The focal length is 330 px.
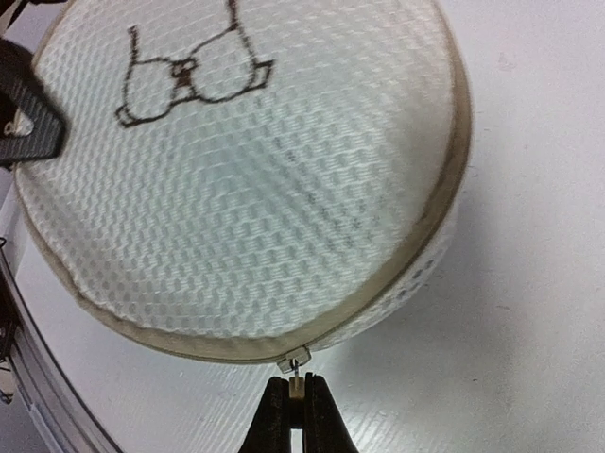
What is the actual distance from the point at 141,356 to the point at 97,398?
8.0 centimetres

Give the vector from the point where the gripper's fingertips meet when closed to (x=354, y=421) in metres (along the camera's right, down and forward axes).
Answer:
(0.033, 0.062, 0.070)

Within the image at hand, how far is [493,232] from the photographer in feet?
0.546

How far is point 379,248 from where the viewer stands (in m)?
0.080

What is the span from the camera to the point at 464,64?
20.0 cm

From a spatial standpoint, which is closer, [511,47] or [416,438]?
[416,438]

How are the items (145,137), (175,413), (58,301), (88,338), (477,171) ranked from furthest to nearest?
1. (58,301)
2. (88,338)
3. (175,413)
4. (477,171)
5. (145,137)

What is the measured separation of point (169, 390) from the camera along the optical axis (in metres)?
0.210

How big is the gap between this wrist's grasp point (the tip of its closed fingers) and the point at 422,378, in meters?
0.101

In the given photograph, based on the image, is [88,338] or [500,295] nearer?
[500,295]

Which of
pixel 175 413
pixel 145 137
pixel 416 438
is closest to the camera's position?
pixel 145 137

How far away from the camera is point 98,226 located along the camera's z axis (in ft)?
0.342

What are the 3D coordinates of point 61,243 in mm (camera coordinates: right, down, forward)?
(-90, 6, 103)

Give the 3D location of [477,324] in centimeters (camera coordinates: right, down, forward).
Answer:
(10.1, 5.4, 15.6)

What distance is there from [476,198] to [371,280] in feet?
0.442

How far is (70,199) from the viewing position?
102 mm

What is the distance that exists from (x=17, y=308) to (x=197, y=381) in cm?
31.2

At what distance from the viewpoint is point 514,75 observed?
18.4cm

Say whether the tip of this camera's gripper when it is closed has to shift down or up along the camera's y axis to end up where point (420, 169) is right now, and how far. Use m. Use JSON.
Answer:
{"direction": "up", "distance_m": 0.066}

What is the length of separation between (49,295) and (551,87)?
51.9cm

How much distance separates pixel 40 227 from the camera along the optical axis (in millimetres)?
99

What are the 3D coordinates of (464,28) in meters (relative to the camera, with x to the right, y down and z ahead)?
(0.139, -0.164, 0.209)

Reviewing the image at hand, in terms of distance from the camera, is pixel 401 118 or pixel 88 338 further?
pixel 88 338

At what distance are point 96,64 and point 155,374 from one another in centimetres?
21.5

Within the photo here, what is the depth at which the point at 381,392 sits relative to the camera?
0.539 feet

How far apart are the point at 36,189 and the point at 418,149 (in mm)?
135

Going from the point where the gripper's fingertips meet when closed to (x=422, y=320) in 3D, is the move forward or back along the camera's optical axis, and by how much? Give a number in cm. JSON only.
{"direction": "forward", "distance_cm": 7.5}
